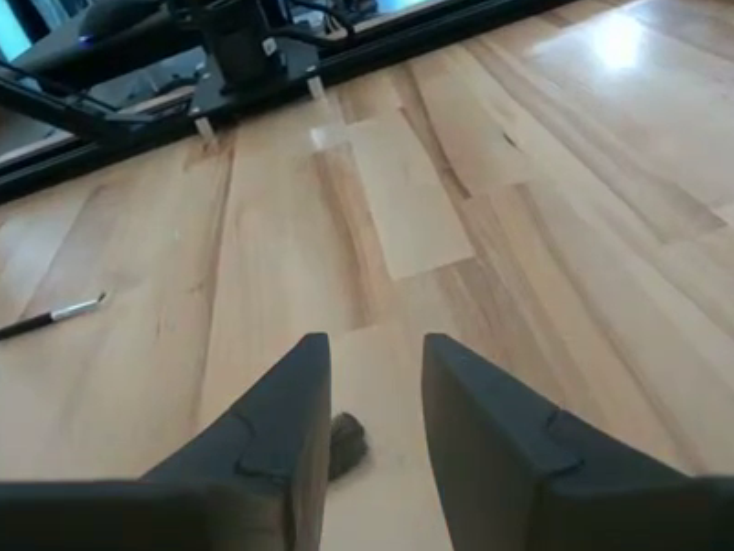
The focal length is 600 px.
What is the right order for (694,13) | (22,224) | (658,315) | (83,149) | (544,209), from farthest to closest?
(83,149) → (22,224) → (694,13) → (544,209) → (658,315)

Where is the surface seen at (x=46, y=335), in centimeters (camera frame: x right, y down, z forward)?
(-18.6, 3.5, 33.2)

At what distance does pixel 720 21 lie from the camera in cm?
40.3

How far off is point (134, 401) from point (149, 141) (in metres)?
0.34

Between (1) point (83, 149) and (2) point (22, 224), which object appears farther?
(1) point (83, 149)

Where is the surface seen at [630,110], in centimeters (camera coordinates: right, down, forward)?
(14.9, -9.4, 34.6)

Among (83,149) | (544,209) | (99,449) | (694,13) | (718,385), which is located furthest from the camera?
(83,149)

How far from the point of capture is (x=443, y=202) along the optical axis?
1.066 ft

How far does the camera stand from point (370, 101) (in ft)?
1.54

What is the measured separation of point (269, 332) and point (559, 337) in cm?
12.8

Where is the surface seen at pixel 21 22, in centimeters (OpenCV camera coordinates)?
(-279.1, -203.8, 449.3)

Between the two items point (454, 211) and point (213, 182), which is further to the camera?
point (213, 182)

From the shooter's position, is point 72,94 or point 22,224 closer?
point 22,224

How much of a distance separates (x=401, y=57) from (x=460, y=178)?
0.23 metres

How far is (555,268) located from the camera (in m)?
0.26

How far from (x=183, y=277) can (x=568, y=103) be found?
257 millimetres

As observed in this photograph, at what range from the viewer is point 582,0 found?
0.51 m

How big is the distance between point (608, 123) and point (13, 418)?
351 millimetres

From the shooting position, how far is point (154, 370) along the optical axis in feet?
0.92

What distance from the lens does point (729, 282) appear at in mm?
227

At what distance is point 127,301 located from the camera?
1.105 feet

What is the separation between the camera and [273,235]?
0.35 m

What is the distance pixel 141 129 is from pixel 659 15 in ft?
1.42
